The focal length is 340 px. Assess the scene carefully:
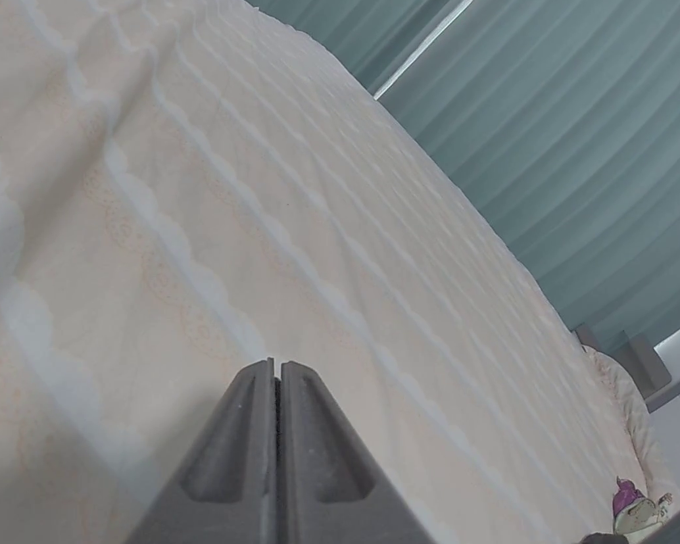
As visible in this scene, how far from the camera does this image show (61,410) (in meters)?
0.085

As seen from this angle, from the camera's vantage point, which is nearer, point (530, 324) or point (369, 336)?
point (369, 336)

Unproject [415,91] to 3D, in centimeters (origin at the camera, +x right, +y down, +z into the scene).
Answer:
(33.7, -72.4, 127.9)

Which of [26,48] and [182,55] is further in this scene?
[182,55]

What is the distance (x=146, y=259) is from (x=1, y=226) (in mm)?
64

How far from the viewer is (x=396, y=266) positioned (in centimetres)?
34.0

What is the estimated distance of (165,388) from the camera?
0.118 m

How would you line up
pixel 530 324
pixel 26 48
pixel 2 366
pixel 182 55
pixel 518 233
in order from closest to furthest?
1. pixel 2 366
2. pixel 26 48
3. pixel 182 55
4. pixel 530 324
5. pixel 518 233

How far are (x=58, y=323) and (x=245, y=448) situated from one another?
83 millimetres

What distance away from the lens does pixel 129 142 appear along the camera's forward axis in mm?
160

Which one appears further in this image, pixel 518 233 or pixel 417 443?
pixel 518 233

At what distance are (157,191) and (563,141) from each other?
1.533 meters

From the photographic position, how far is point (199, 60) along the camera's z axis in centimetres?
28.3

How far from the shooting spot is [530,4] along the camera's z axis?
100.8 cm

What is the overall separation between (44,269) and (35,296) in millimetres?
12

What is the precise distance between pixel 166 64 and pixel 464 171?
1344mm

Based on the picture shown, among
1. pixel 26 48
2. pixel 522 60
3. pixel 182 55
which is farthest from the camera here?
pixel 522 60

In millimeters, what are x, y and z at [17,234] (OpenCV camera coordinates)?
(-114, -7, 89)

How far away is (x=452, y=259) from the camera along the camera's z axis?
0.504m

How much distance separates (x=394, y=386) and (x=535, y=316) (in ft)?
2.227

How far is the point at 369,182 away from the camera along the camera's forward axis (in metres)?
0.431

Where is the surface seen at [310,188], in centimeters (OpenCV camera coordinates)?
(-2.6, -7.4, 30.0)

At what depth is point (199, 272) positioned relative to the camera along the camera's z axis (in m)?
0.158
